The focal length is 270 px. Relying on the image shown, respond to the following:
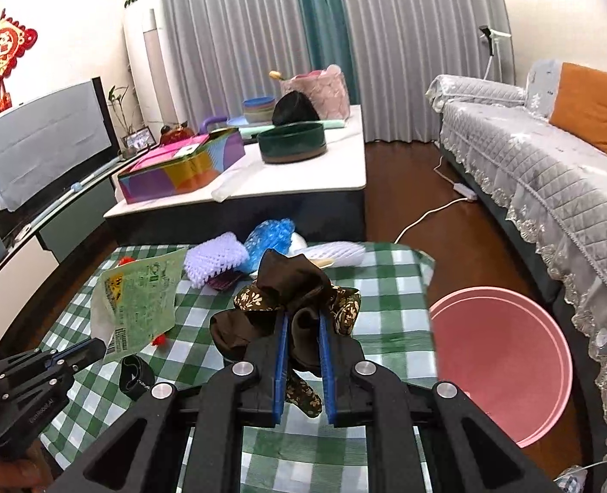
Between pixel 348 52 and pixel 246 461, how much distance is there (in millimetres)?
2289

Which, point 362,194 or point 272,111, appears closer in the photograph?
point 362,194

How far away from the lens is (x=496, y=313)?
0.330 meters

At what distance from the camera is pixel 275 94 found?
1.933 m

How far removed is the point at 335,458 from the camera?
0.175m

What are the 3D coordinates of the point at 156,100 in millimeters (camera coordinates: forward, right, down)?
(1607, -1135, -1144)

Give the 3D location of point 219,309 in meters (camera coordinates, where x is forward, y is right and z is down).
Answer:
(0.351, -0.117, 0.087)

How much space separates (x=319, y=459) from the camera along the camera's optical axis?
0.579 ft

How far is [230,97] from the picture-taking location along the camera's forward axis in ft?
6.537

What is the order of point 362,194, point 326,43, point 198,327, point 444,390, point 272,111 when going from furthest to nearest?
point 326,43 → point 272,111 → point 362,194 → point 198,327 → point 444,390

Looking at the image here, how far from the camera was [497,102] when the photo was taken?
1.159 m

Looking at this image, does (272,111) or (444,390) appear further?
(272,111)

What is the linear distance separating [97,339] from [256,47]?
2.314 metres

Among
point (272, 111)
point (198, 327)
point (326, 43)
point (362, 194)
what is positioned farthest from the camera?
point (326, 43)

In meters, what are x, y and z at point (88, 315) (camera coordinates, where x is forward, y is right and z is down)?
(0.372, -0.414, 0.129)

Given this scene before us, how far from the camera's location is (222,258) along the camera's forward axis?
34.9cm

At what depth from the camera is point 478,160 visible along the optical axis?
91.7 cm

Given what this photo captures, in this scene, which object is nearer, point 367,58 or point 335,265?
point 335,265

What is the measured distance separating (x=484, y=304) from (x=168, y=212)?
575 mm

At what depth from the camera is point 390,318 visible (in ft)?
0.957

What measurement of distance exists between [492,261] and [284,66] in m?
1.990

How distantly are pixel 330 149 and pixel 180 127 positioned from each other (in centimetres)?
37.9

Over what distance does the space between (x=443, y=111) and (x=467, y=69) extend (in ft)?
2.579
